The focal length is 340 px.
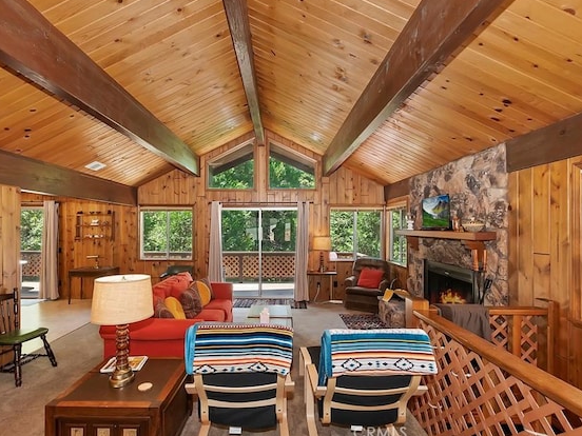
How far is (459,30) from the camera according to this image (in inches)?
67.8

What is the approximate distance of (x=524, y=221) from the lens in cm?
350

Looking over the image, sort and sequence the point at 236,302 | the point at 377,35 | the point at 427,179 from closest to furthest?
the point at 377,35
the point at 427,179
the point at 236,302

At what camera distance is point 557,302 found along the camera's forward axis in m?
3.13

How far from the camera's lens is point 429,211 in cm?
524

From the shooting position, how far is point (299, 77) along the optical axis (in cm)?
398

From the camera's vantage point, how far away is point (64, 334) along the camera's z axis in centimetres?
492

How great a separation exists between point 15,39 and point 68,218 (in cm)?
662

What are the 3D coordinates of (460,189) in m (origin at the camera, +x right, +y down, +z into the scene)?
(2.21, -0.38, 4.60)

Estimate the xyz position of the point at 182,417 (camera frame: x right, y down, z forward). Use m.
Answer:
(-0.85, 1.56, 2.65)

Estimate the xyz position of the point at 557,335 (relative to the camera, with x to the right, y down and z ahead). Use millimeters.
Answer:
(2334, 1033, 3126)

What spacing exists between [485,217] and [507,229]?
373mm

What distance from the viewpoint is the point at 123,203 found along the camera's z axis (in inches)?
267

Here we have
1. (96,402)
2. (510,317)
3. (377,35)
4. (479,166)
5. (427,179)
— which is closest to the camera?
(96,402)

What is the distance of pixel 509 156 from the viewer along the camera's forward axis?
3.63m

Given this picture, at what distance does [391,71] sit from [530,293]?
2521 mm

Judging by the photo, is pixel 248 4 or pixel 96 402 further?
pixel 248 4

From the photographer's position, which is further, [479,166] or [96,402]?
[479,166]

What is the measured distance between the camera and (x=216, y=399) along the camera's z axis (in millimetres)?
2203

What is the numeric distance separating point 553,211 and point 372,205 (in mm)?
4441

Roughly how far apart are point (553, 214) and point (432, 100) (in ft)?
4.88

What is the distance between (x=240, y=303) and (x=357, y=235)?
295 cm

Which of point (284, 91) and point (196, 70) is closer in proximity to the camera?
point (196, 70)
